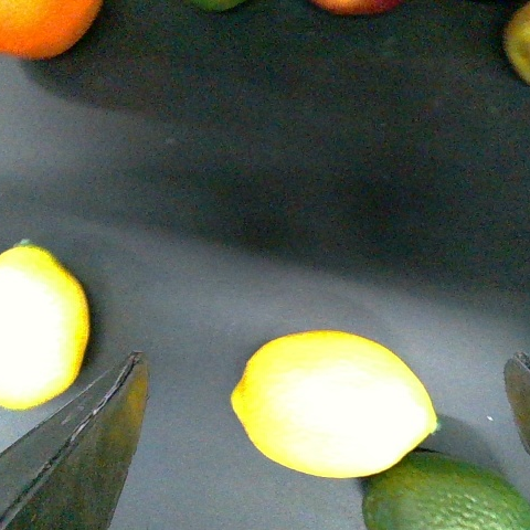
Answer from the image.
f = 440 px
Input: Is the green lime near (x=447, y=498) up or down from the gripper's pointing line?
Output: down
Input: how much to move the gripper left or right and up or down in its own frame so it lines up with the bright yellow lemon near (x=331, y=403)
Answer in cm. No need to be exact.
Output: right 1; down 7
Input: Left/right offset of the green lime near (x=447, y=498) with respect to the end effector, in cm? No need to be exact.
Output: right 6
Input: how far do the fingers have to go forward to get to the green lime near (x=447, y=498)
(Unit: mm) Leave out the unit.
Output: 40
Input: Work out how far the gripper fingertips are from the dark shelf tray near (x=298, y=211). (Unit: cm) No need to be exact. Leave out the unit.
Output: 16
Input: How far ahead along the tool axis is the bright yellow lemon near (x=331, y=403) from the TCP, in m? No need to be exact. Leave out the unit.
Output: 0.06
